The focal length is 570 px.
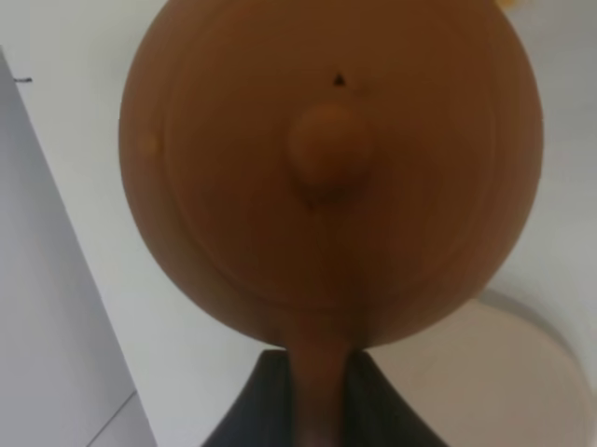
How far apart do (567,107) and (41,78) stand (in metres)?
0.200

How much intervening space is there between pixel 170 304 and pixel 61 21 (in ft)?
0.441

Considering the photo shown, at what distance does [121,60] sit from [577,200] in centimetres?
17.6

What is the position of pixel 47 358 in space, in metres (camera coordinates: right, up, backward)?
(-0.123, -0.067, -0.281)

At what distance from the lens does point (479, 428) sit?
248mm

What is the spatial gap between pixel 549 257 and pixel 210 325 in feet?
0.506

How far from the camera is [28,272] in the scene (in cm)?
27.3

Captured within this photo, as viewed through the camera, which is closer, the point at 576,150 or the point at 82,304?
the point at 576,150

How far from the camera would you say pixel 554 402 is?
22.8 cm

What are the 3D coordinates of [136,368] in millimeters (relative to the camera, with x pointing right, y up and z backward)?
(-88, -81, -313)

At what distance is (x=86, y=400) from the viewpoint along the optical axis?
0.298 metres

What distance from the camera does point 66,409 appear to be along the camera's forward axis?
11.38 inches

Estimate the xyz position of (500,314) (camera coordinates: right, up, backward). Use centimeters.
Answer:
(7.9, -3.6, -22.2)

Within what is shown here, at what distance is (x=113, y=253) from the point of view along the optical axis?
274mm

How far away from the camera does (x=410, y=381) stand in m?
0.251

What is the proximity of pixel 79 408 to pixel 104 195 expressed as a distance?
118mm

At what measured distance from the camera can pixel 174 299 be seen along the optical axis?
0.275m

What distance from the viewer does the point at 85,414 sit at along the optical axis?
29.8 cm

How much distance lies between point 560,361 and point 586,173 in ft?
0.245

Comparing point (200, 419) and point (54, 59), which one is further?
point (200, 419)
